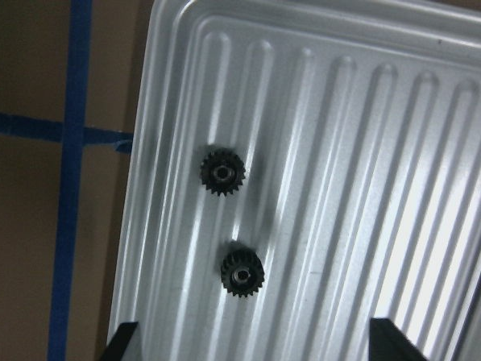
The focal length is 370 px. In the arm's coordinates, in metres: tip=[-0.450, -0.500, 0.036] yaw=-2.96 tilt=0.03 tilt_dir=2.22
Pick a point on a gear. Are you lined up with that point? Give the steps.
Gear: pixel (242, 266)
Going straight down, the gripper lands at: (246, 292)
Offset right in the image ~ -0.003 m
Offset up in the image ~ 0.019 m
Image right, in the arm's axes = (cos(yaw), sin(yaw)) = (cos(-2.96), sin(-2.96)) = (-0.984, -0.181)
Image up, in the arm's axes = (-sin(yaw), cos(yaw)) = (0.181, -0.984)
Move = offset right * image right + offset up * image up = -0.003 * (-0.984, -0.181) + 0.019 * (0.181, -0.984) = (0.006, -0.018) m
Target = tip + move = (-0.450, -0.500) + (0.006, -0.018) = (-0.444, -0.518) m
Distance to move = sqrt(0.006**2 + (-0.018)**2) = 0.019 m
Lined up (within 0.02 m)? 0.019 < 0.02, so yes
